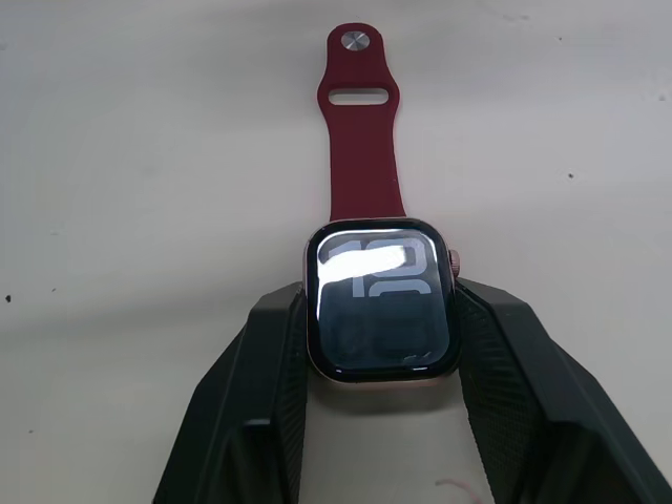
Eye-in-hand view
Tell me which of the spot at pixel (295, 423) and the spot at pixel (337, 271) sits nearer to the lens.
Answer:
The spot at pixel (295, 423)
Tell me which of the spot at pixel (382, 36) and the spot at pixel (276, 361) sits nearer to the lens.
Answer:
The spot at pixel (276, 361)
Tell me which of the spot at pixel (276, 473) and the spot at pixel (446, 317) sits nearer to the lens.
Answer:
The spot at pixel (276, 473)
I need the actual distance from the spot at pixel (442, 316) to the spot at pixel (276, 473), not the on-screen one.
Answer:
1.8 in
